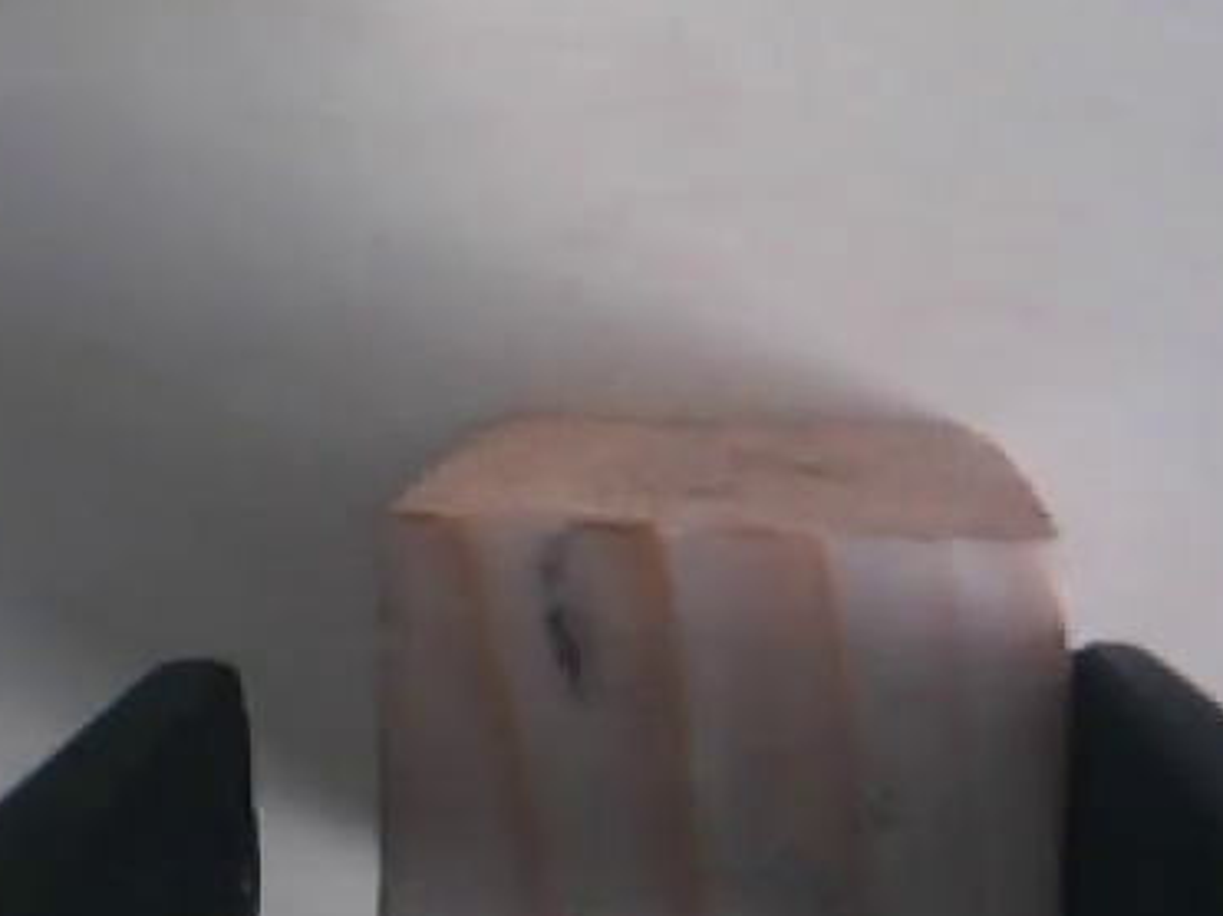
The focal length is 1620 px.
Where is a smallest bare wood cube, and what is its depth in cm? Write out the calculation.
Position in the image: (726, 680)
Opposite edges: (385, 796), (1061, 805)
Span in the image = sqrt((1061 - 385)^2 + (805 - 796)^2) = 676 px
Real span: about 4.8 cm
Depth = focal length * real span / span in the image = 1620 * 4.8 / 676 = 11.5 cm
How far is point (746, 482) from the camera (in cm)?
13.4
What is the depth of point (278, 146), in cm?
17.1
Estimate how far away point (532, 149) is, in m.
0.17
